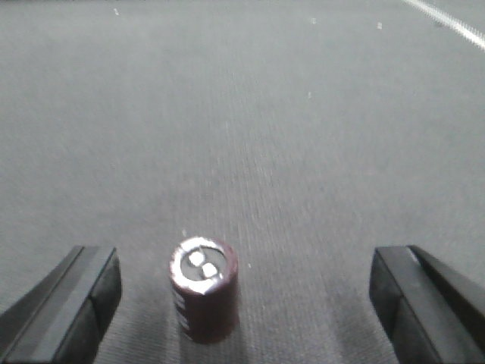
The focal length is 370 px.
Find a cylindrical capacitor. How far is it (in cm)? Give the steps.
Pixel: (202, 263)
Endpoints: (173, 290), (237, 289)
Apparent span = sqrt((237 - 173)^2 + (290 - 289)^2) = 64 px
True span: about 2.9 cm
Depth = focal length * true span / apparent span = 370 * 2.9 / 64 = 16.8 cm
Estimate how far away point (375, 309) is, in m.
0.103
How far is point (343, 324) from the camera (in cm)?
19.2
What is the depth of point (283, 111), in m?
0.353
